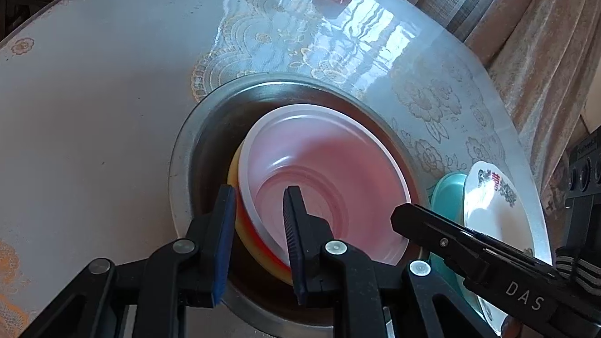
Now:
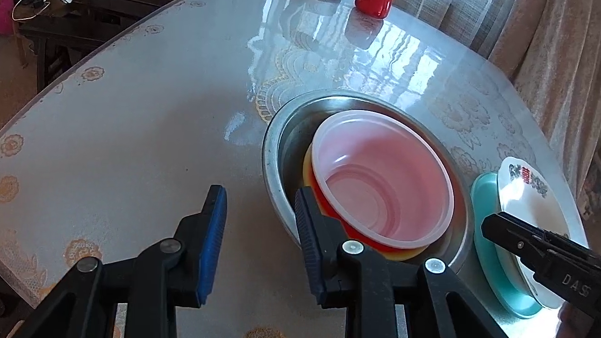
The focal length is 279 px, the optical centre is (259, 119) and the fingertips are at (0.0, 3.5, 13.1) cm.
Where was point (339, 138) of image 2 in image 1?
[281, 137]
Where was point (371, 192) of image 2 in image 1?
[316, 197]
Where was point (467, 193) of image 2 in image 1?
[427, 197]
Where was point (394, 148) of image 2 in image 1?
[345, 150]
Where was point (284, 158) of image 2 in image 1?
[204, 155]
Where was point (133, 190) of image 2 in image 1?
[48, 187]
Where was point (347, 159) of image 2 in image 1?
[290, 160]
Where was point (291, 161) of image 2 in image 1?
[214, 158]
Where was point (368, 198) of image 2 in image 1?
[311, 204]
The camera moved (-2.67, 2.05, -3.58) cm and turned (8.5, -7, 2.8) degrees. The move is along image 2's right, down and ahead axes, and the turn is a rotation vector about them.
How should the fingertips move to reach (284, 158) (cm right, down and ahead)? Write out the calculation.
Same point in image 1: (204, 155)
Lens distortion: small
With the camera's turn undone = (204, 155) rotated by (-8.5, 7, -2.8) degrees = (240, 199)
Shift in x = 240 - 284 = -44 px
Pixels from centre = 240 - 259 = -19 px
Depth = (focal length · move right - pixels from centre · move ahead) / shift = (279 · (-2.67) - (-19) · (-3.58)) / (-44) = (-744.93 - 68.02) / (-44) = -812.95 / (-44) = 18.5 cm
Right of the camera = (x - centre x) · depth / focal length = (284 - 259) · 18.5 / 279 = 1.7 cm
Down from the camera = (y - centre y) · depth / focal length = (158 - 119) · 18.5 / 279 = 2.6 cm
From the fingertips = (right, down, depth) - fingertips = (1.7, 2.6, 18.5) - (0.0, 3.5, 13.1) = (1.7, -0.9, 5.4) cm
Would the fingertips close on that exact spot? no
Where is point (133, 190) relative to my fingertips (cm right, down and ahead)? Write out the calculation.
Same point in image 1: (48, 187)
Lens distortion: too large to triangulate
Depth by eye ≈ 18.4 cm
Right of the camera ≈ -9.2 cm
Down from the camera ≈ 5.1 cm
From the fingertips = (right, down, depth) - fingertips = (-9.2, 5.1, 18.4) - (0.0, 3.5, 13.1) = (-9.2, 1.6, 5.3) cm
Would the fingertips close on that exact spot? no
